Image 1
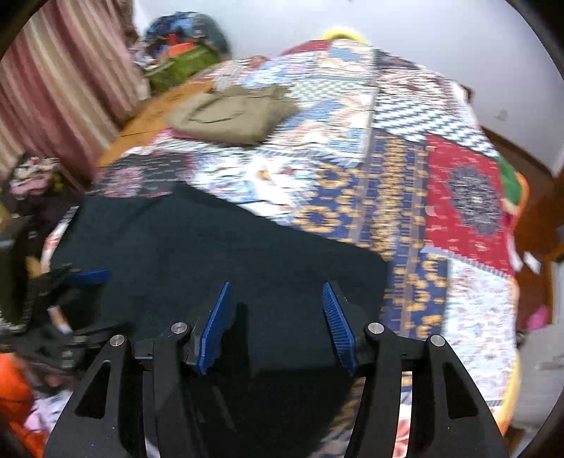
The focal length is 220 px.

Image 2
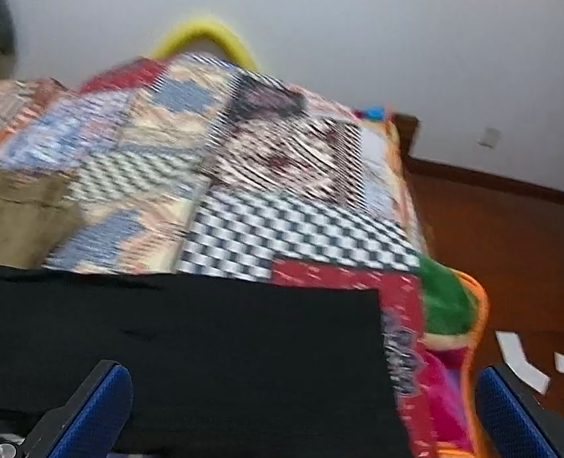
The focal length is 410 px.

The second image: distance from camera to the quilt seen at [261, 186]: 54.0 cm
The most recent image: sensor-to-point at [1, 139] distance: 86.6 cm
